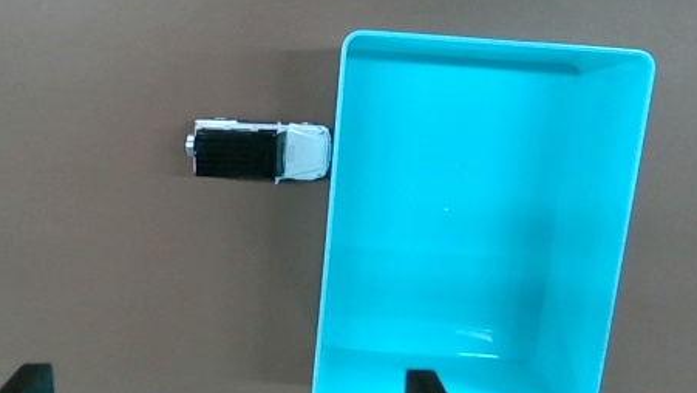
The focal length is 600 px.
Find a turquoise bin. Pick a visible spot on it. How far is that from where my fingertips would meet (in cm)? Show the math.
Where the fingertips would meet: pixel (234, 379), depth ≈ 16.4 cm
Turquoise bin: pixel (489, 155), depth ≈ 56.7 cm
Ahead = object depth - fingertip depth = 56.7 - 16.4 = 40.3 cm
Right of the fingertips ≈ 21.5 cm
Down from the fingertips ≈ -6.6 cm
Straight-line distance = √(ahead² + right² + down²) = √(40.3² + 21.5² + (-6.6)²) = 46.2 cm
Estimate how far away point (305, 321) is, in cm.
60.0
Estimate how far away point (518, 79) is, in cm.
55.3
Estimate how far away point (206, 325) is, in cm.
60.3
